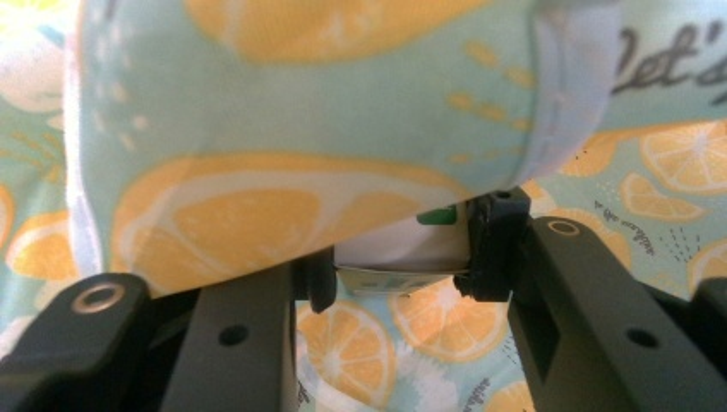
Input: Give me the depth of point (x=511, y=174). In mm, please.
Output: 58mm
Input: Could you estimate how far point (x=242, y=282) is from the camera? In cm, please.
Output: 6.6cm
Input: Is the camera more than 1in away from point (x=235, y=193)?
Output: Yes
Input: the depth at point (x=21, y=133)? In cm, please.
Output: 17.0cm
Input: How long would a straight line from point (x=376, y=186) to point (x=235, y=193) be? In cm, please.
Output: 2.1cm
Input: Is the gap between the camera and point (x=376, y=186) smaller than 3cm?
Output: No
